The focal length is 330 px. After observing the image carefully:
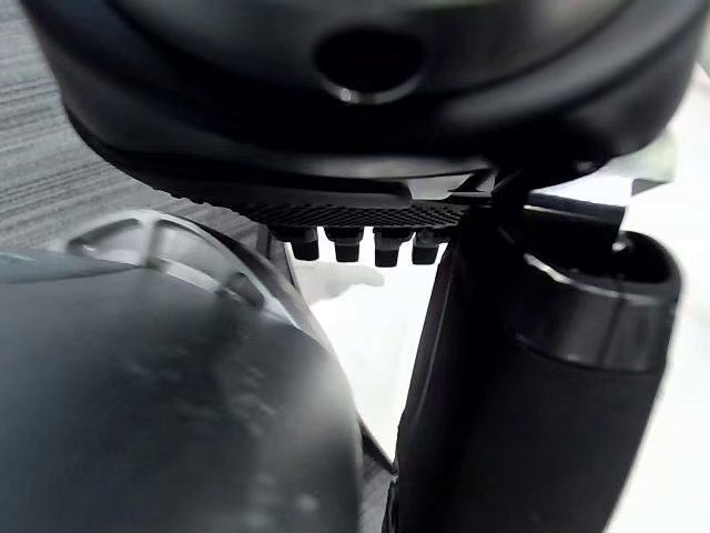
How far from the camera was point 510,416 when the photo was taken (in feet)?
0.155

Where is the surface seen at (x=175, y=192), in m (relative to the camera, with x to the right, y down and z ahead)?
(-0.037, -0.018, 0.064)

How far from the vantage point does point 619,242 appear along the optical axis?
0.175 ft

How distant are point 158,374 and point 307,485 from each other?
6.0 centimetres

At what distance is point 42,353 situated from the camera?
0.081 metres

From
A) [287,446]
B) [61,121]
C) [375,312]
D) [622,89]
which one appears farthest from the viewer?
[61,121]

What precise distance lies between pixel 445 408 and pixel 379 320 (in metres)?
0.174

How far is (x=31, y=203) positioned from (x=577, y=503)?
27.22 inches

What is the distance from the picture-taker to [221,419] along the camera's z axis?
0.098 metres

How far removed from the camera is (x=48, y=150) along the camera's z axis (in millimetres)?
491

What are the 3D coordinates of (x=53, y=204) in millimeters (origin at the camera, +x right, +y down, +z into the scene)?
(-466, -121, 483)

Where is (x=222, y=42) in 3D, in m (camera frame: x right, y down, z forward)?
(-0.017, -0.028, 0.038)

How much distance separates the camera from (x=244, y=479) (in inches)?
3.51

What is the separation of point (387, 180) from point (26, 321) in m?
0.108

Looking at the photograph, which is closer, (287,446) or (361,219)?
(361,219)

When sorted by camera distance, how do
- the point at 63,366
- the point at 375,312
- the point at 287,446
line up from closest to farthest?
1. the point at 63,366
2. the point at 287,446
3. the point at 375,312

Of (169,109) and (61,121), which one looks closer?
(169,109)

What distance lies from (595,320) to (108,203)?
2.119ft

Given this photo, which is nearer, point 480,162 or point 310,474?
point 480,162

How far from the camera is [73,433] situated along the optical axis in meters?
0.068

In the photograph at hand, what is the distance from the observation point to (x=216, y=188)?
6.1cm

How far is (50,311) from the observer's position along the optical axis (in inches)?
3.83

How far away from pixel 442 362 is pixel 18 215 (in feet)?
2.197
